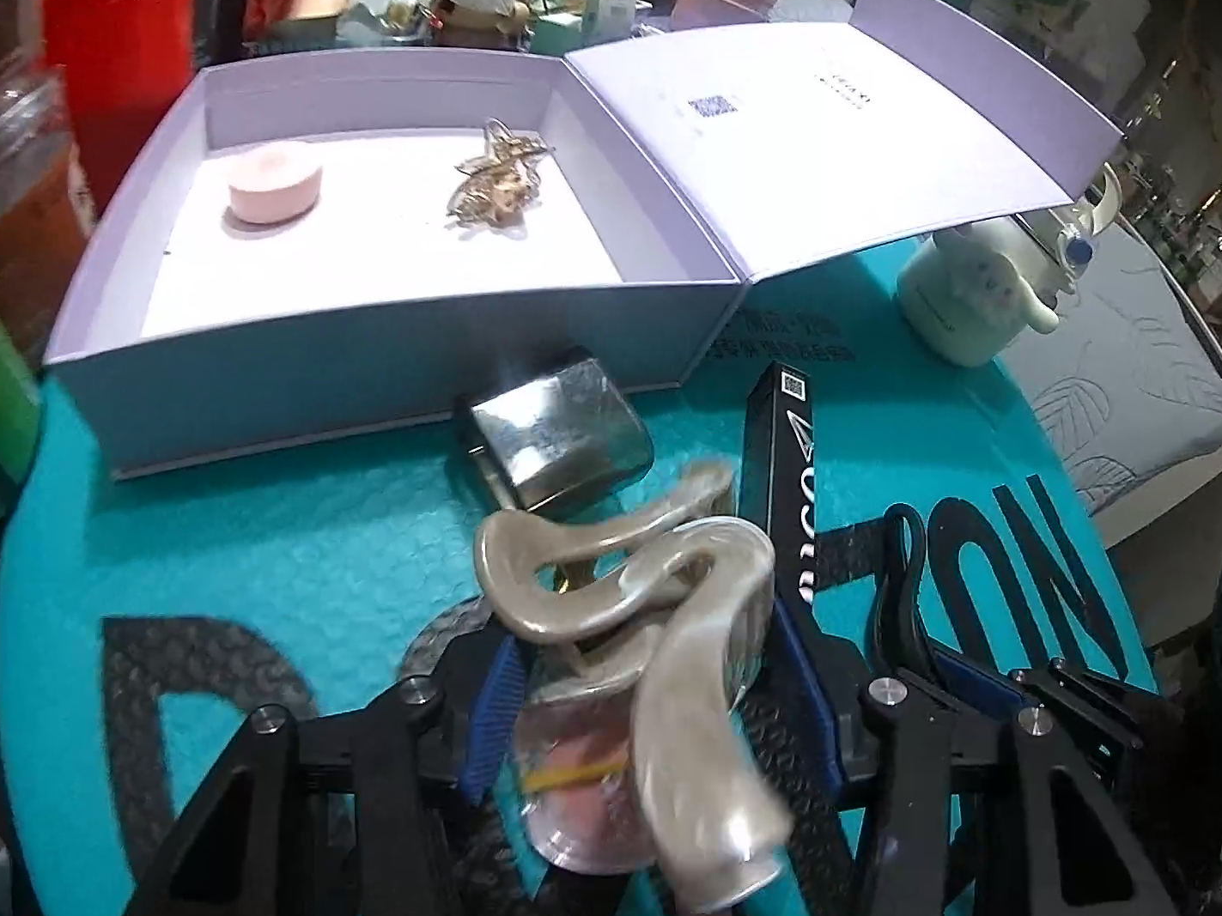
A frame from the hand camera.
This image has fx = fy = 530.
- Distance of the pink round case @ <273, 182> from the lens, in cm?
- 16.7 centimeters.
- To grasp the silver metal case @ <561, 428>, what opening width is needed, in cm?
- 4.8 centimeters.
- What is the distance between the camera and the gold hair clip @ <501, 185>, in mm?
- 216 millimeters.
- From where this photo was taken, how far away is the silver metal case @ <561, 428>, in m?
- 0.144 meters.
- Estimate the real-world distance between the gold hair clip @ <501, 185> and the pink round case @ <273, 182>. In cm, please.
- 10.9 centimeters.
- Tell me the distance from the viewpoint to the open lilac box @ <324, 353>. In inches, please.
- 4.7 inches.
